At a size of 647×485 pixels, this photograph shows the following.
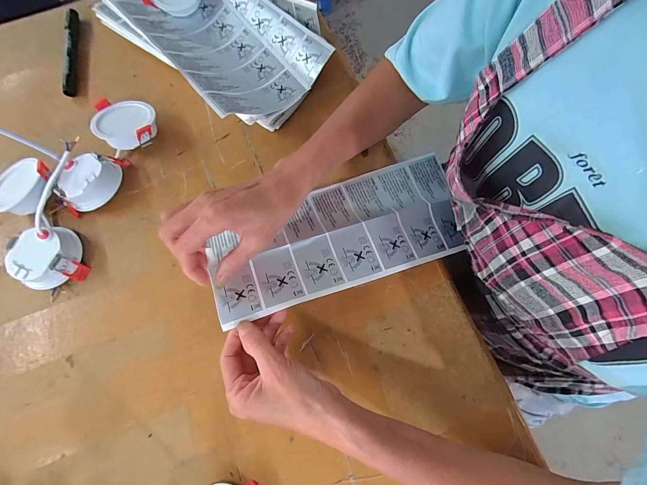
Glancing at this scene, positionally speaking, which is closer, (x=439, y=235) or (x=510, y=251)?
(x=510, y=251)

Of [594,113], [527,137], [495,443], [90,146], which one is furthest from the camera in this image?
[90,146]

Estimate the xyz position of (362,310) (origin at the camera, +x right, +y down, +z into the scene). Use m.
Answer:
(0.043, 0.076, 0.327)

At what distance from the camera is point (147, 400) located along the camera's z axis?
303 mm

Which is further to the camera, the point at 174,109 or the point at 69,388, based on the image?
the point at 174,109

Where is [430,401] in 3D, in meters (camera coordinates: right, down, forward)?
(0.110, 0.163, 0.304)

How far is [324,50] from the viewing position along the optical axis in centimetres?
35.7

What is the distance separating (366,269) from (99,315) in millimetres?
302

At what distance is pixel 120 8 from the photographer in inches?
15.08

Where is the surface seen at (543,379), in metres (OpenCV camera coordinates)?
(0.273, 0.171, 0.371)

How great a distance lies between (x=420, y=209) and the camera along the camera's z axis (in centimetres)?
34.6

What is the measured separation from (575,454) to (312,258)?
1344 mm

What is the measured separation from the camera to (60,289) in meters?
0.332

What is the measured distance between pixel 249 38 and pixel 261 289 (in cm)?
32.6

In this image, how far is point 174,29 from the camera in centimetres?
39.0

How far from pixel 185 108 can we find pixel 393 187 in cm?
29.3

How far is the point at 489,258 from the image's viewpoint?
269mm

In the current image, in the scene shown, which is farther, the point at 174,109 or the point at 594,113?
the point at 174,109

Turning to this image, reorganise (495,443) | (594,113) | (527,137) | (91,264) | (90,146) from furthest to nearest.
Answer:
(90,146) > (91,264) > (495,443) > (527,137) > (594,113)

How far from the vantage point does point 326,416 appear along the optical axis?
21.9 centimetres

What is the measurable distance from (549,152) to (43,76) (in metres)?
0.607

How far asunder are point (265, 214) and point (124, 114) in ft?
0.848

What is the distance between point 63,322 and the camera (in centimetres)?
32.5
